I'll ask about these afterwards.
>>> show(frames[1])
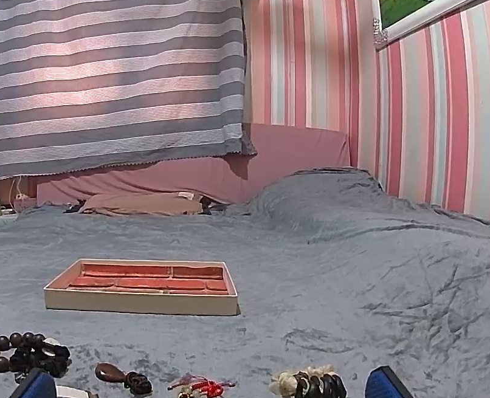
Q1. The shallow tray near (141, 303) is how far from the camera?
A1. 57.3 cm

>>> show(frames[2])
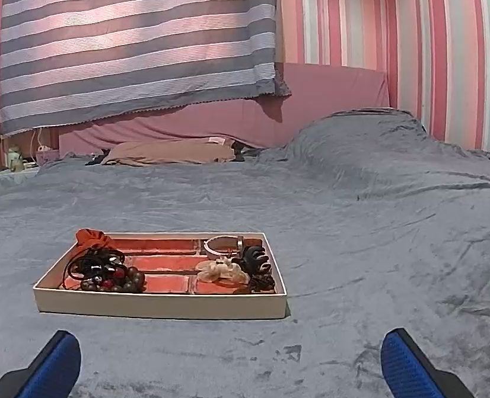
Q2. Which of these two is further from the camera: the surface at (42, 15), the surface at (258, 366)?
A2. the surface at (42, 15)

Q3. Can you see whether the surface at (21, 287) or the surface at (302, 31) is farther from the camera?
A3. the surface at (302, 31)

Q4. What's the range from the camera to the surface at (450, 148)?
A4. 132.9 cm

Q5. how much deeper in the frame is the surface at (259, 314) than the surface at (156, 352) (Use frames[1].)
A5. 15.5 cm

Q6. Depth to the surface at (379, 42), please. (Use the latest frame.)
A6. 211.8 cm

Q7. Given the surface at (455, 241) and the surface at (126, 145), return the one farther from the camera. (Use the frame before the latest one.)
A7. the surface at (126, 145)

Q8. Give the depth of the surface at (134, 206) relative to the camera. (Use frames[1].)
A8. 197.1 cm

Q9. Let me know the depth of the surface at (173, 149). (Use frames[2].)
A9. 187.2 cm

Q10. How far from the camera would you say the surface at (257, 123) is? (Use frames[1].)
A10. 243.6 cm

